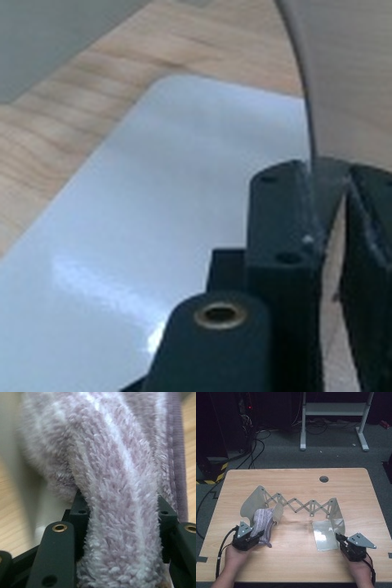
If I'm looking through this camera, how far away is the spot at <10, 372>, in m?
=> The depth is 0.145m.
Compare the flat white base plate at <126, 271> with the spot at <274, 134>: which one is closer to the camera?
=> The flat white base plate at <126, 271> is in front.
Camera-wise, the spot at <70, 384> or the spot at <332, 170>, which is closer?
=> Pretty sure it's the spot at <332, 170>.
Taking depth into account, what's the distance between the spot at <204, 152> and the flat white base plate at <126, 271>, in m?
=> Somewhere around 0.050m.
